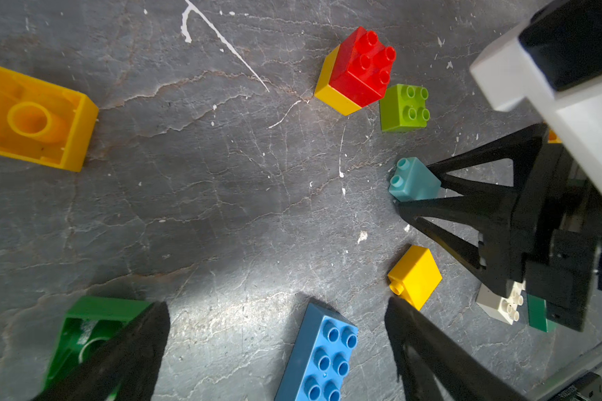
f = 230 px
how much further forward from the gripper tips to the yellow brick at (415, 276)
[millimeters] 73 millimeters
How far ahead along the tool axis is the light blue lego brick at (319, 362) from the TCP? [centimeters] 1.7 centimeters
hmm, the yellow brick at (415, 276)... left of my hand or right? right
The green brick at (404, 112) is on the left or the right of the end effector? right
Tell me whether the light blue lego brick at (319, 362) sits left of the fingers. no
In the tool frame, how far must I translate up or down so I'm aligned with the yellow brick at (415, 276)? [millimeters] down by 58 millimeters
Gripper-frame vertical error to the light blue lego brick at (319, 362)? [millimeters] down by 64 millimeters
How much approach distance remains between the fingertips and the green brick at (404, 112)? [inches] 4.9 inches
